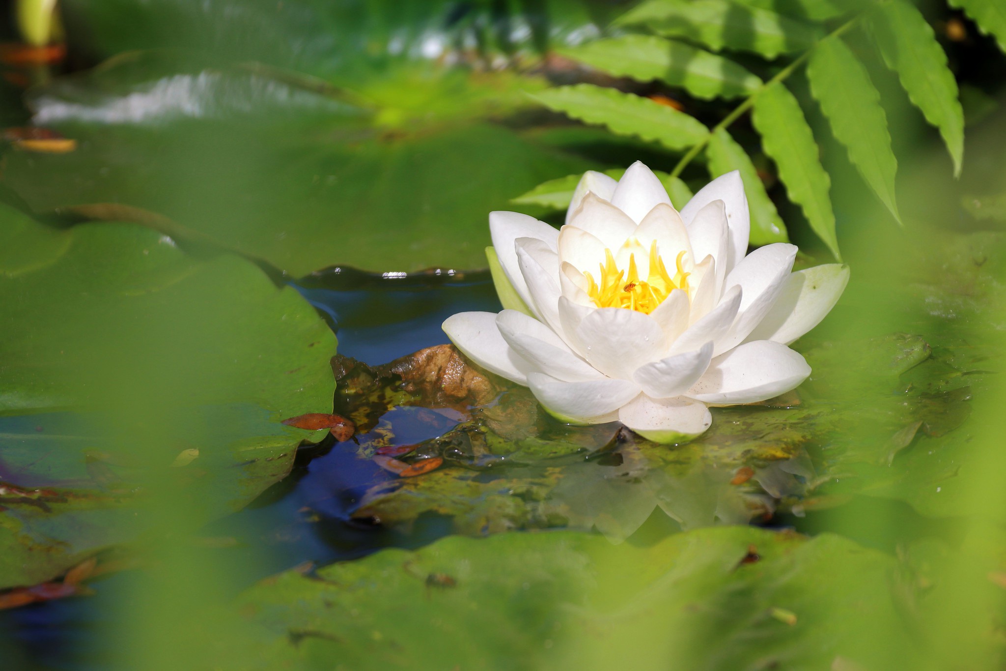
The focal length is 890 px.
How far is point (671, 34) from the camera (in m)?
0.34
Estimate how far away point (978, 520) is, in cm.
22.0
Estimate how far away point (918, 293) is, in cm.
29.5
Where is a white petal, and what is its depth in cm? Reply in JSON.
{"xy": [750, 374], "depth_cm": 25.2}
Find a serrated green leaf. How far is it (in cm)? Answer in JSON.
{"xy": [666, 66], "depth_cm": 34.4}
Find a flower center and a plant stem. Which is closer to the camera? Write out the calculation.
Flower center: at (633, 285), depth: about 26.2 cm
Plant stem: at (753, 99), depth: about 32.9 cm
Comparison: 26.2 < 32.9
Answer: flower center
